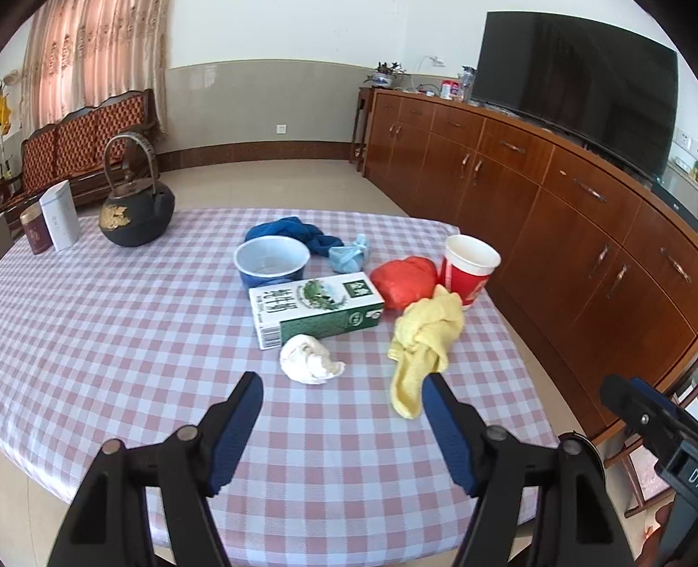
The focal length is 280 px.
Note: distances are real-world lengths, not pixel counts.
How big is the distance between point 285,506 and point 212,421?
0.464ft

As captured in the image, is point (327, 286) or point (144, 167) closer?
point (327, 286)

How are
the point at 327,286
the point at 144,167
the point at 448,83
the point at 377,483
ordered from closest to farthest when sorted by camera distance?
the point at 377,483
the point at 327,286
the point at 448,83
the point at 144,167

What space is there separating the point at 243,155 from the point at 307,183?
83.3 centimetres

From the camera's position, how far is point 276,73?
6.089ft

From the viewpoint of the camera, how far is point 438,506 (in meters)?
0.160

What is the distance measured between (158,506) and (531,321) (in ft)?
3.836

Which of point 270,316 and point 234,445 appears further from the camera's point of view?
point 270,316

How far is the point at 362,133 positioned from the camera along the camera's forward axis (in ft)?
7.162

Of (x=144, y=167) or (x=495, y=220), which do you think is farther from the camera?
(x=144, y=167)

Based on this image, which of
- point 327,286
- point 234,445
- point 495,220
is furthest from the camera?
point 495,220

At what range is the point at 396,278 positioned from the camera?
0.996ft

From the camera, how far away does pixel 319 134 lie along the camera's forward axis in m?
2.364

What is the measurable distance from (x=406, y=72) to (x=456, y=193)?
157.3 centimetres

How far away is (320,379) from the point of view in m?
0.226

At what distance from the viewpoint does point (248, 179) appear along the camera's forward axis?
6.379 ft

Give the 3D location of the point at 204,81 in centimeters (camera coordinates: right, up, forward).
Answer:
(-117.6, 172.9, 168.7)

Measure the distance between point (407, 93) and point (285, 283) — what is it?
67.44 inches

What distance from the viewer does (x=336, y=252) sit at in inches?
14.66

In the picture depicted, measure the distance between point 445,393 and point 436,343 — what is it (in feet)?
0.519

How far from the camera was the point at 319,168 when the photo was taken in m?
2.292

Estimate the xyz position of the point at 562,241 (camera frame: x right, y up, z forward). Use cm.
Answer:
(73.5, 16.0, 76.0)

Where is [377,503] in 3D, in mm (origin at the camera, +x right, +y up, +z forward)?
(23, -162, 162)
